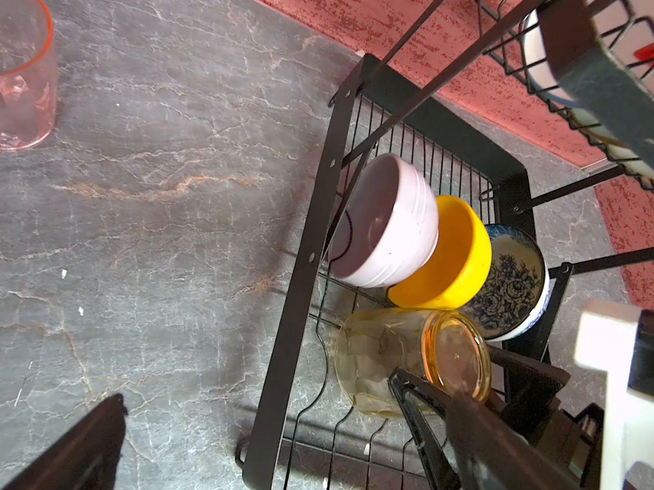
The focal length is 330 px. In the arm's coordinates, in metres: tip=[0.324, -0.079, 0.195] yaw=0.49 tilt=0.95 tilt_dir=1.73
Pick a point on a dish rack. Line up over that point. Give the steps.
Dish rack: at (306, 248)
Where the gripper would land: (181, 394)
Offset right in the image ≈ 0.085 m
Offset up in the image ≈ 0.106 m
Image right, in the arm's axes = (cos(yaw), sin(yaw)) = (cos(0.49), sin(0.49)) = (0.882, 0.471)
Image up, in the arm's axes = (-sin(yaw), cos(yaw)) = (-0.471, 0.882)
Move = offset right × image right + offset up × image up = 0.085 × (0.882, 0.471) + 0.106 × (-0.471, 0.882) = (0.025, 0.134) m
Target = tip + move = (0.324, -0.079) + (0.025, 0.134) = (0.349, 0.055) m
Distance to move = √(0.025² + 0.134²) = 0.136 m
Lined up before the move (within 0.02 m)? 0.136 ≥ 0.02, so no
